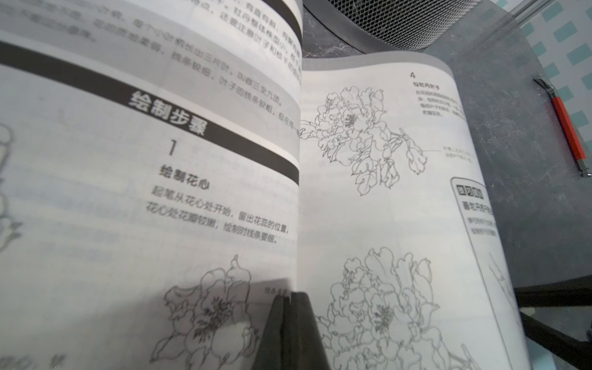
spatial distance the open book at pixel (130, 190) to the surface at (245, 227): 41 millimetres.
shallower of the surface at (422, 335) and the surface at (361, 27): The surface at (422, 335).
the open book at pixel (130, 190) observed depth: 69 millimetres.
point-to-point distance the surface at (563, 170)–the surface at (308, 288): 447 millimetres.
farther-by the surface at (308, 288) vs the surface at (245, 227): 21 millimetres.
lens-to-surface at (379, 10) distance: 190 millimetres.
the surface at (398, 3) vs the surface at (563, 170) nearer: The surface at (398, 3).
